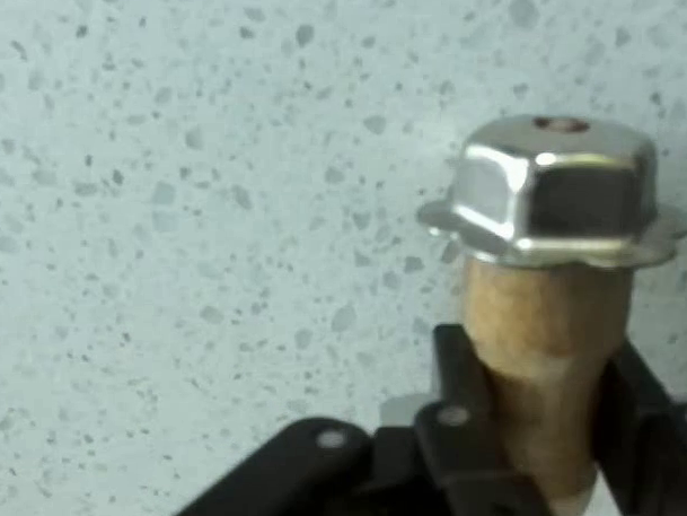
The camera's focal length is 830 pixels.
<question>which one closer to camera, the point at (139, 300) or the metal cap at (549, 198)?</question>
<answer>The metal cap at (549, 198).</answer>
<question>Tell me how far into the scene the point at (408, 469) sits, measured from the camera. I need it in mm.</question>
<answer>119 mm.</answer>
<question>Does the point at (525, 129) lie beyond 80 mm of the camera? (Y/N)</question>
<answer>Y.</answer>
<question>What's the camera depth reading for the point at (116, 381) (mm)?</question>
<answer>193 mm.</answer>
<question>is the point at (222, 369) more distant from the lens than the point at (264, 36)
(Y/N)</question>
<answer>Y.</answer>
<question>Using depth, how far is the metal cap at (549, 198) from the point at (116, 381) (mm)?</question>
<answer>113 mm.</answer>
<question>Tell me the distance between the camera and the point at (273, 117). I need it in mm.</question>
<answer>166 mm.</answer>
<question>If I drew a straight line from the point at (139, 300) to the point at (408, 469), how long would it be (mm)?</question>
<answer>88 mm.</answer>
